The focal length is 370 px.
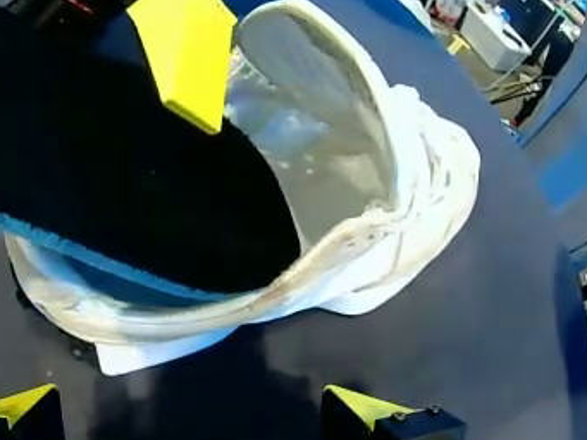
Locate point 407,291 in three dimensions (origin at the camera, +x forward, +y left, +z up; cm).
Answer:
(24.0, -8.0, -4.6)

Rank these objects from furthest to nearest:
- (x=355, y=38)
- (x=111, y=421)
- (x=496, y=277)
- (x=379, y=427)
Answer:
1. (x=355, y=38)
2. (x=496, y=277)
3. (x=111, y=421)
4. (x=379, y=427)

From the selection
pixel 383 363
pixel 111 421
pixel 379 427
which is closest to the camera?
pixel 379 427

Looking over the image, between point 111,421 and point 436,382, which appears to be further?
point 436,382

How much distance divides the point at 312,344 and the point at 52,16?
0.216 m

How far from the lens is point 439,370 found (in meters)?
0.221

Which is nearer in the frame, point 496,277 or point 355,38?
point 496,277

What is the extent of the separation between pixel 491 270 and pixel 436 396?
0.111 metres

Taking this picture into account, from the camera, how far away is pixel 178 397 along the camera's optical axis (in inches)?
7.06

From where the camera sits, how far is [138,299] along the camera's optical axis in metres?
0.117

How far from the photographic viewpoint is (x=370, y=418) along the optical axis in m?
0.086

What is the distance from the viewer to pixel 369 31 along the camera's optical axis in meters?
0.371

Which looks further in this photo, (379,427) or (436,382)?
(436,382)

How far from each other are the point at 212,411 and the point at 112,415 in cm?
5.8

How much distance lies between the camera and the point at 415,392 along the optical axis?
211mm

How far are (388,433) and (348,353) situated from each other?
143mm

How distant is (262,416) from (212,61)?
18.3 centimetres

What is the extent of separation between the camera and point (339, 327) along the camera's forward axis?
219 mm

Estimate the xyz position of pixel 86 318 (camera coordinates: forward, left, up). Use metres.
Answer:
(0.110, 0.072, -0.035)

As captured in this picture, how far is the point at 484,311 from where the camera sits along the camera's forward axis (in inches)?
9.75

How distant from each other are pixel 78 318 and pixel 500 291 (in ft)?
0.951

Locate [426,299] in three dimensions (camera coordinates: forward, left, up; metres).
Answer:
(0.240, -0.095, -0.052)

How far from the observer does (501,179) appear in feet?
1.028
